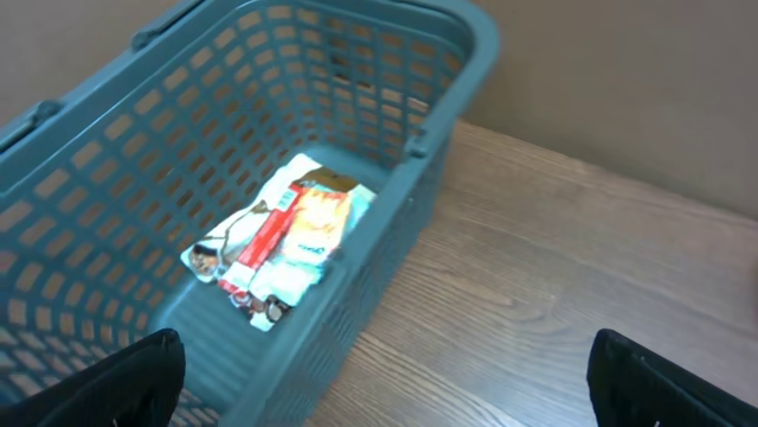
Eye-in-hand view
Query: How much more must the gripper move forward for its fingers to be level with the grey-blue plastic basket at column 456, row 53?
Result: I'd say 30.0 centimetres.
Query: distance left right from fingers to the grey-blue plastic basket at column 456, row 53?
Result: Just about 6.8 centimetres to the right.
